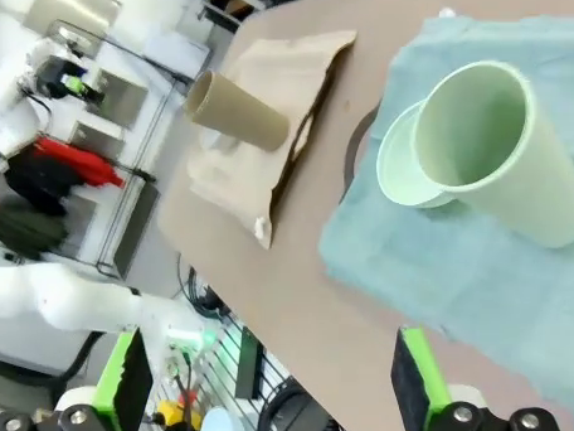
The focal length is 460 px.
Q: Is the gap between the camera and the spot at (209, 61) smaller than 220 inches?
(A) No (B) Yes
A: (B)
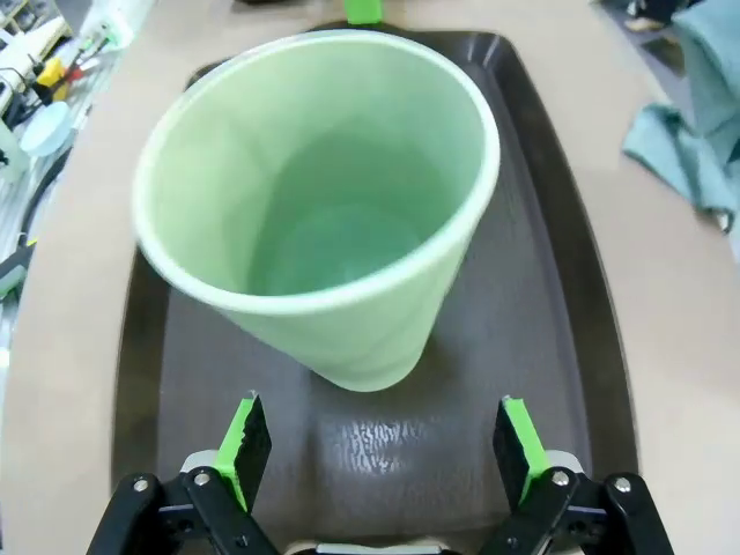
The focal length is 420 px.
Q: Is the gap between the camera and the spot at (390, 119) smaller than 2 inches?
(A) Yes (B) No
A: (B)
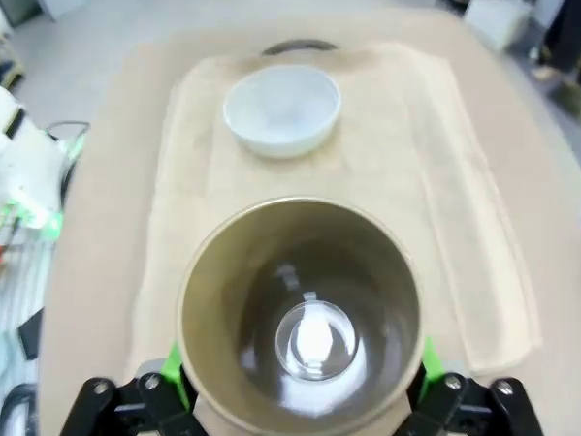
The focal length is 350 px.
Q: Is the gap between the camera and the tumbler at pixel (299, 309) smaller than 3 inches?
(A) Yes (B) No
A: (B)
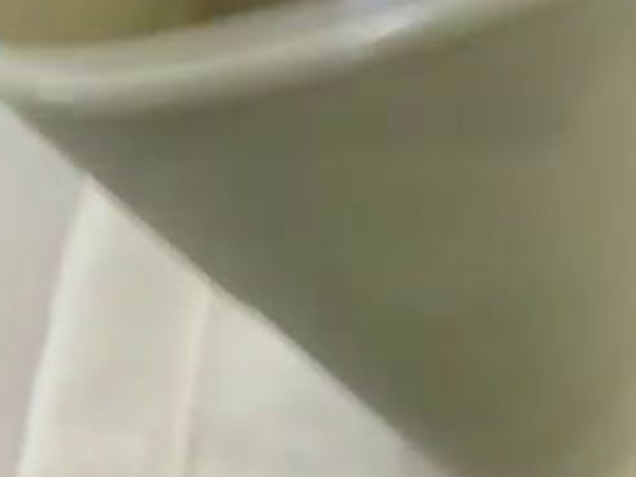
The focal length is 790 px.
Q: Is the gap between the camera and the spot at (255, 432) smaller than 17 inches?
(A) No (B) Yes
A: (B)
